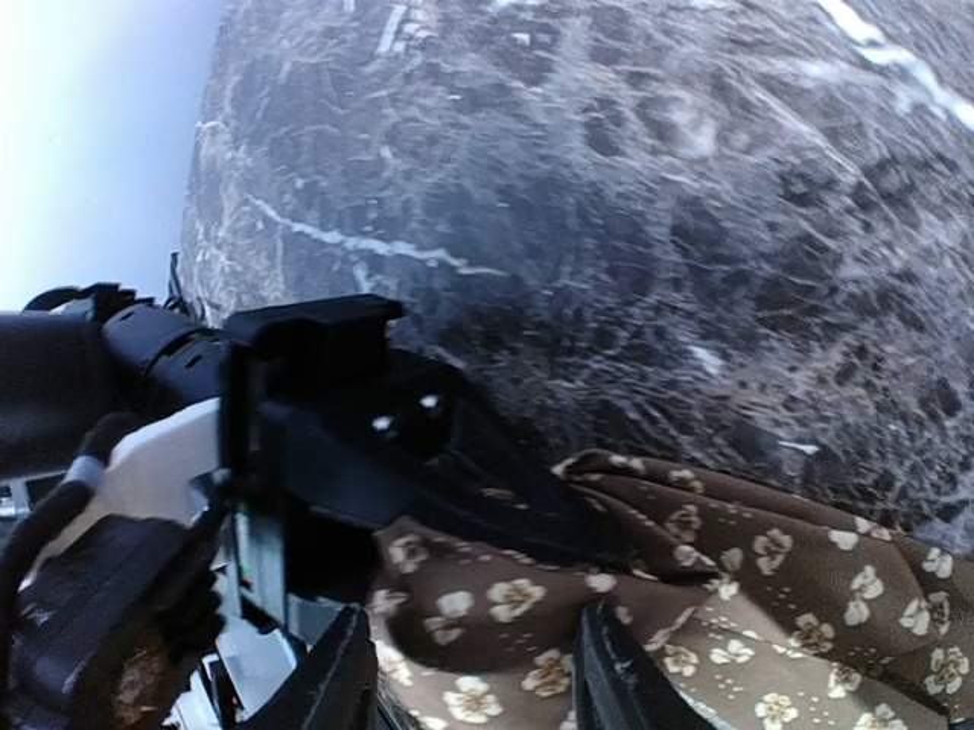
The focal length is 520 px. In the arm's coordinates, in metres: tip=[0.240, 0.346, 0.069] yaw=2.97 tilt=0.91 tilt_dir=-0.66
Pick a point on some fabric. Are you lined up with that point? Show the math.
Fabric: pixel (789, 615)
Where the gripper would land if it went straight down: (630, 548)
Gap right in the picture ≈ 0.051 m
Gap up in the picture ≈ 0.007 m (measured in the arm's xy plane; from this camera angle, the point appears below the landing spot)
Picture right, in the arm's axes = (cos(yaw), sin(yaw)) = (cos(2.97), sin(2.97)) = (-0.985, 0.171)
Picture up, in the arm's axes = (-sin(yaw), cos(yaw)) = (-0.171, -0.985)
Move = gap right · picture right + gap up · picture up = 0.051 · (-0.985, 0.171) + 0.007 · (-0.171, -0.985) = (-0.051, 0.002) m
New position = tip + move = (0.240, 0.346) + (-0.051, 0.002) = (0.189, 0.348) m
Distance to move = √((-0.051)² + 0.002²) = 0.051 m
Lined up (within 0.02 m)? 0.051 ≥ 0.02, so no
